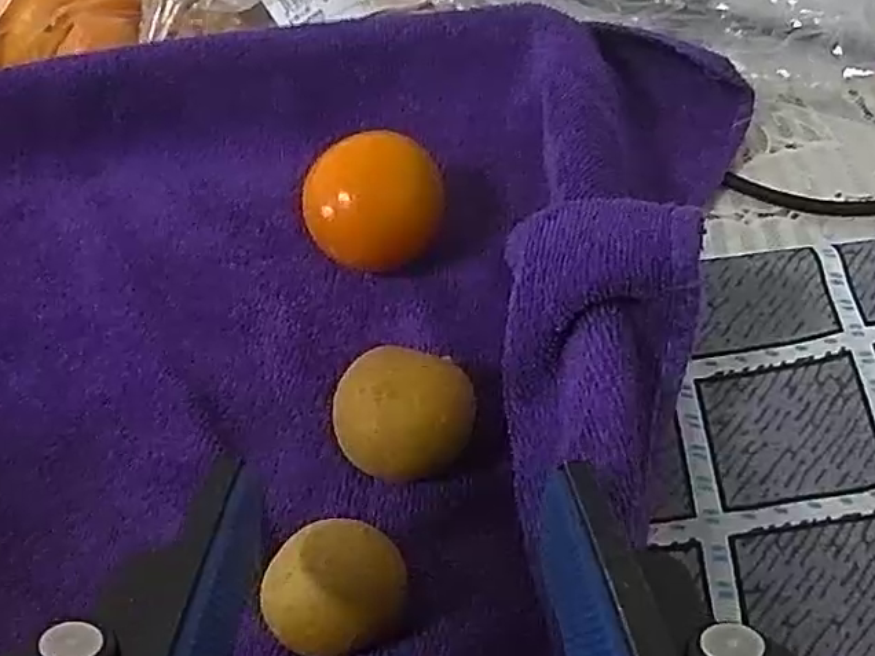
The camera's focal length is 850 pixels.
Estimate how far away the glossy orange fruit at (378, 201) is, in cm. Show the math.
Actual size ≈ 3.3 cm
Opposite edges: (301, 201), (443, 201)
Apparent size = 443 − 301 = 142 px
Distance from the camera = focal length × actual size ÷ apparent size = 850 × 3.3 ÷ 142 = 19.8 cm
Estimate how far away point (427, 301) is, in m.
0.20
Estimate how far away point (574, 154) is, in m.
0.19
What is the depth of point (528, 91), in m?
0.22
